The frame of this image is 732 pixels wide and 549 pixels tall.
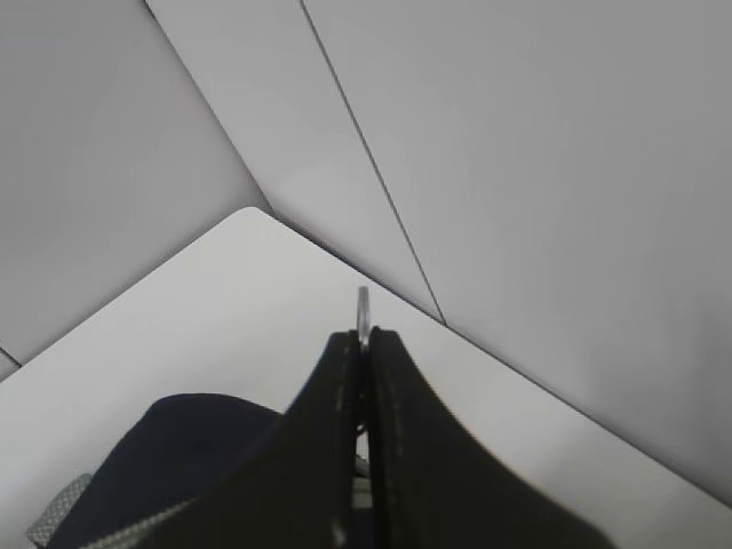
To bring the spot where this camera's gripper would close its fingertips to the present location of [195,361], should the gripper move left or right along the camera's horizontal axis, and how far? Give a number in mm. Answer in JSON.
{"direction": "left", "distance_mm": 170}

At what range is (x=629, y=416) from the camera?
31.2cm

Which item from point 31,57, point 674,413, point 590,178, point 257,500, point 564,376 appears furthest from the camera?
point 31,57

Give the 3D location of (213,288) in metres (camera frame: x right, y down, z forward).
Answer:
(-0.181, 0.041, 0.652)

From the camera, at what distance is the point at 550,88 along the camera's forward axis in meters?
0.21

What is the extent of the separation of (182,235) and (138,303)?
11.5 centimetres

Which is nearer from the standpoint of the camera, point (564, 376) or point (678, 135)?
point (678, 135)

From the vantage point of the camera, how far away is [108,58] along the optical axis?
643mm

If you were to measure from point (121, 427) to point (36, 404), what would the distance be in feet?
0.55

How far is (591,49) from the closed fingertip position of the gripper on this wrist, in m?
0.13

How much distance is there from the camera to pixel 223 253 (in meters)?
0.71

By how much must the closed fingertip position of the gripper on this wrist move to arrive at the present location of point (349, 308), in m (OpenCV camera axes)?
(-0.017, 0.026, 0.399)

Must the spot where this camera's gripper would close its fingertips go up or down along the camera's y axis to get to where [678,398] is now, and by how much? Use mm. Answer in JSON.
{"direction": "down", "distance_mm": 43}

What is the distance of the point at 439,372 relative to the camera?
417mm

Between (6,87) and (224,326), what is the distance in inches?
13.50

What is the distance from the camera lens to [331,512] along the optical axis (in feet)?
0.20

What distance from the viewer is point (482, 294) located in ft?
1.22

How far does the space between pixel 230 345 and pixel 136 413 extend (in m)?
0.10

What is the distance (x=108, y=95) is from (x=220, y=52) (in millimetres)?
208

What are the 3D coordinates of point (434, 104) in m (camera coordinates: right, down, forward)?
(0.032, -0.073, 0.277)

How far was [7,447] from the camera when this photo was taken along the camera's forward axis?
57.5 cm

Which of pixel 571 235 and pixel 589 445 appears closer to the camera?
pixel 571 235

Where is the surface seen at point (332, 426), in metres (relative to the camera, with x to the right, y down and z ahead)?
(-0.005, 0.025, 0.081)

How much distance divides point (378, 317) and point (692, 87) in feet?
1.18

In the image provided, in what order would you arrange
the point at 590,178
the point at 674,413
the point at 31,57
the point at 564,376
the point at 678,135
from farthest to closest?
1. the point at 31,57
2. the point at 564,376
3. the point at 674,413
4. the point at 590,178
5. the point at 678,135

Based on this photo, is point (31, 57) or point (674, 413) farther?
point (31, 57)

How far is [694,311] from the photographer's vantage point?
0.22 metres
